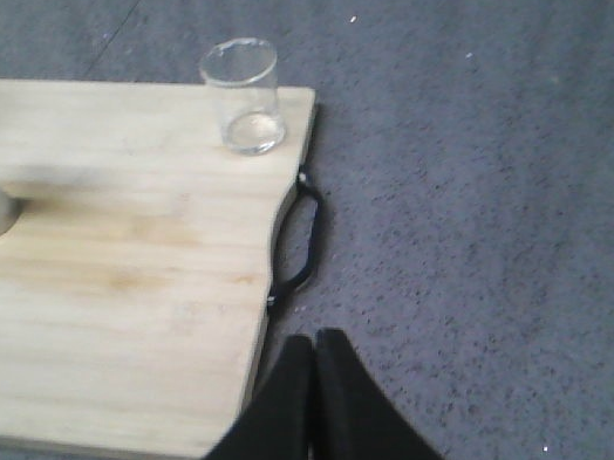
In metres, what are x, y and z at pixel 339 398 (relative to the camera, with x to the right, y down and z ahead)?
(0.005, 0.026, 0.088)

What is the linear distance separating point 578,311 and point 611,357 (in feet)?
0.094

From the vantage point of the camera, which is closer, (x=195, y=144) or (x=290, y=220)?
(x=290, y=220)

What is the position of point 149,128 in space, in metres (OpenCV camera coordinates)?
(-0.115, -0.075, 0.422)

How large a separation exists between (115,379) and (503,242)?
0.231m

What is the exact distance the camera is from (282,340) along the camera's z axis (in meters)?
0.316

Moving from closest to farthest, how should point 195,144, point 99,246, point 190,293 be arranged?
point 190,293 < point 99,246 < point 195,144

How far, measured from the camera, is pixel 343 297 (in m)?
0.330

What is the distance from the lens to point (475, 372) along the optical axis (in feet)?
0.961

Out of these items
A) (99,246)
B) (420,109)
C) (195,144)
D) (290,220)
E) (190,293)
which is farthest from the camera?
(420,109)

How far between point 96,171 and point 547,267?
0.297 m

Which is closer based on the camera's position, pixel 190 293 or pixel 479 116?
pixel 190 293

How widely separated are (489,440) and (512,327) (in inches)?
2.59

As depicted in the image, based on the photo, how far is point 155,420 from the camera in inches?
10.67

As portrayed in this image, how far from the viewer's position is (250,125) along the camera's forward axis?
1.240ft

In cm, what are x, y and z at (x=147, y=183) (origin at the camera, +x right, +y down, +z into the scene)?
(-10.6, -3.1, 38.3)

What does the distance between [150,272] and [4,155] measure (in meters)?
0.167

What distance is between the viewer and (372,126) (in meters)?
0.430

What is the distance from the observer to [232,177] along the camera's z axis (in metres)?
0.380

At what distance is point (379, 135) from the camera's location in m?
0.423

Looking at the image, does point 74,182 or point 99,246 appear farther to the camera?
point 74,182

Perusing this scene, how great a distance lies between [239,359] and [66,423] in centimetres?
8.3

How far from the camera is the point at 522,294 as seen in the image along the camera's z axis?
0.322 meters
